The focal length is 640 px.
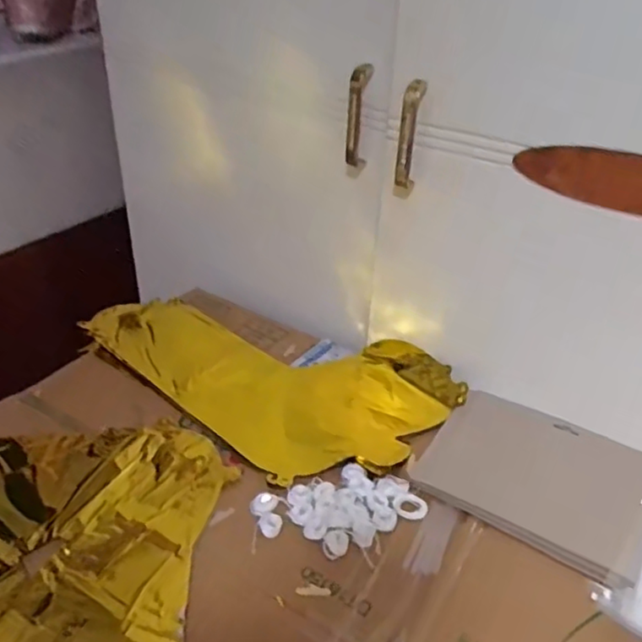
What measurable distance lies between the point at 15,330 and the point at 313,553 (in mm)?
699

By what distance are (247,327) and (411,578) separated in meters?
0.39

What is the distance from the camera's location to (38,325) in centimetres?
105.4

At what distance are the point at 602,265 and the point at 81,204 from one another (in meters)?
1.13

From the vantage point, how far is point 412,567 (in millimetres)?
535

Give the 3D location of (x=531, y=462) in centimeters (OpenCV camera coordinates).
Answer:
(21.0, 14.1, 63.9)

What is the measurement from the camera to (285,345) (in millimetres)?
795

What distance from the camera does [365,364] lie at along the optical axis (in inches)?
30.99

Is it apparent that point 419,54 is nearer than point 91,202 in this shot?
Yes

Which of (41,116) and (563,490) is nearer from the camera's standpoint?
(563,490)

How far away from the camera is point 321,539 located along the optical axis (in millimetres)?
549

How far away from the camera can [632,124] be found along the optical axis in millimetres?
687

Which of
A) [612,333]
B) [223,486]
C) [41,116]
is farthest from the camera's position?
[41,116]

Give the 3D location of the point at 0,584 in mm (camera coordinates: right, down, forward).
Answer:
(-253, 208, 500)

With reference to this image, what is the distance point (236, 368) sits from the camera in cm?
75.6

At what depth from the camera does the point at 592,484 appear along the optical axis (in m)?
0.62

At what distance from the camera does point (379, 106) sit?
660mm

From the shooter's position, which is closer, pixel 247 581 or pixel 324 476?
pixel 247 581

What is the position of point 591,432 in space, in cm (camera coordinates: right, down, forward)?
(28.2, 11.6, 66.9)

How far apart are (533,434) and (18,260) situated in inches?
30.82

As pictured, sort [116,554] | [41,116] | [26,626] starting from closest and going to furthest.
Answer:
[26,626], [116,554], [41,116]

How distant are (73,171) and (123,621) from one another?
1.08 m

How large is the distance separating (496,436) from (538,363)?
9.4cm
